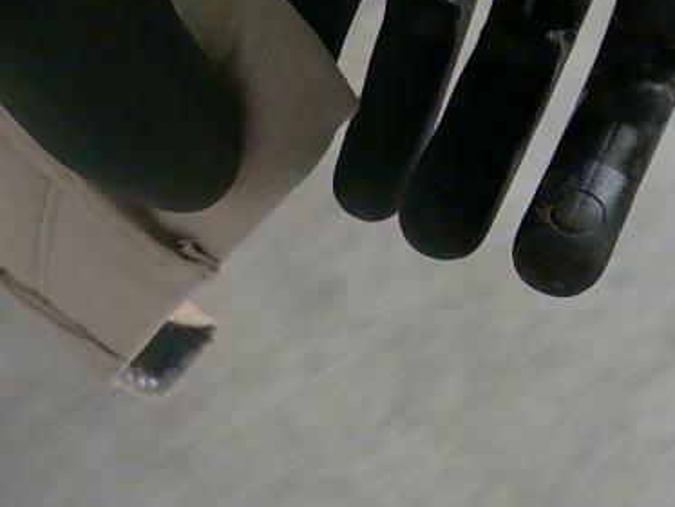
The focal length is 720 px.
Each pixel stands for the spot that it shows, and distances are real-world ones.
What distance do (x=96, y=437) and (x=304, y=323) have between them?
20.6 centimetres

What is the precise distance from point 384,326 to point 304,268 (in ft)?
0.29

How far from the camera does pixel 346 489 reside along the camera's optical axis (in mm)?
609

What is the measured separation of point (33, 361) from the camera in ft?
2.05

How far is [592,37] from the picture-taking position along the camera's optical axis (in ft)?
2.23

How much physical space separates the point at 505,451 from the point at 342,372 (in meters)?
0.16

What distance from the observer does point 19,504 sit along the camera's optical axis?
0.61m

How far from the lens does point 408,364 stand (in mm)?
625

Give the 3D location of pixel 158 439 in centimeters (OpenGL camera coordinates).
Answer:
(-15.5, -16.1, -61.5)

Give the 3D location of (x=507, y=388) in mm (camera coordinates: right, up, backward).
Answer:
(149, -119, -622)

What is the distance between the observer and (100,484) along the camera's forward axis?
23.99 inches

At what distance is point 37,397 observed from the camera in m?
0.62

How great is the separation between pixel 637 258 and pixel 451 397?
211mm

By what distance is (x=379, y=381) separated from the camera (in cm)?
62.2

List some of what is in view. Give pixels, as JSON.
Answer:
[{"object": "small tag", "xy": [169, 359]}]
